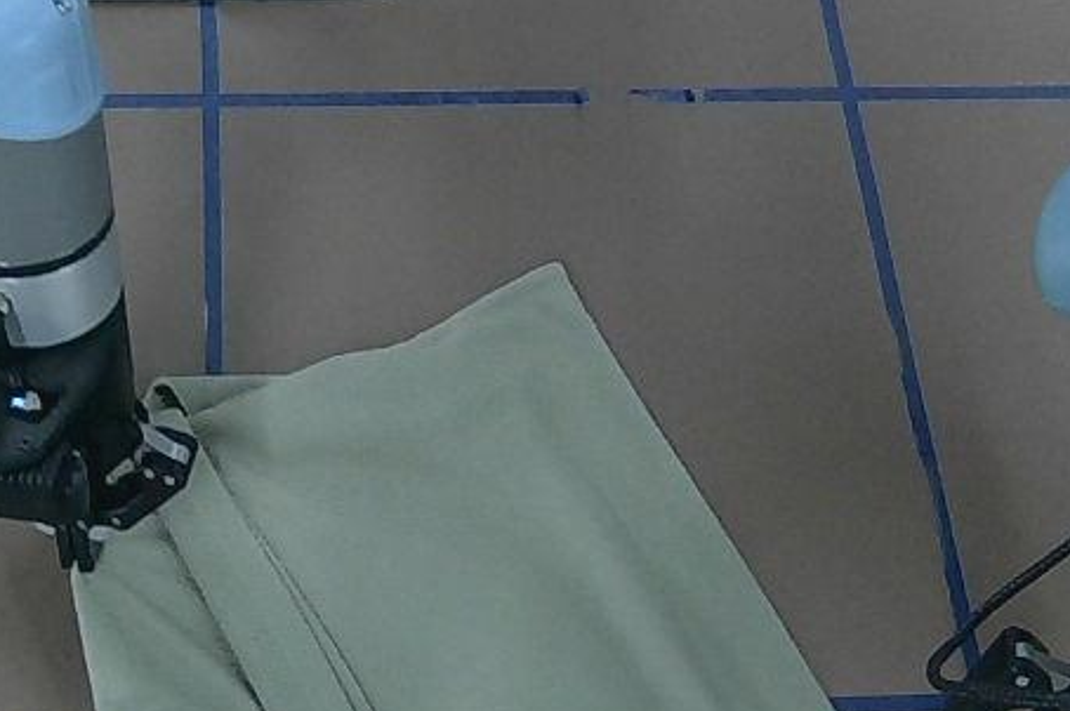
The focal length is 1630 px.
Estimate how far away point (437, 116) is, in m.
1.00
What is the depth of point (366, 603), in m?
0.85
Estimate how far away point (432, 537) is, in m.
0.88
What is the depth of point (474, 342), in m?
0.90
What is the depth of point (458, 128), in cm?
100.3
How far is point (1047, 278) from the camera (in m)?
0.71
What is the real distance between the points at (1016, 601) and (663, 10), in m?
0.44
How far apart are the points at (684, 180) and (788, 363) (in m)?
0.14
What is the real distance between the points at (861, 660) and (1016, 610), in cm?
9.5
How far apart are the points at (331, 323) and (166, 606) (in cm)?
19.9
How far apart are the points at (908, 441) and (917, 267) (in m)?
0.12
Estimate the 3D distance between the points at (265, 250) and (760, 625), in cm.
35.6
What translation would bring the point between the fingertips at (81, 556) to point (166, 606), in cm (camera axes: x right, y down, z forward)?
4.3, 2.6, 1.0
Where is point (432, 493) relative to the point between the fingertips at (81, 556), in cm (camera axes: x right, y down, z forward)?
18.3, -3.3, 3.3
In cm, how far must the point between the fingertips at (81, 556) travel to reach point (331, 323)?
20.8
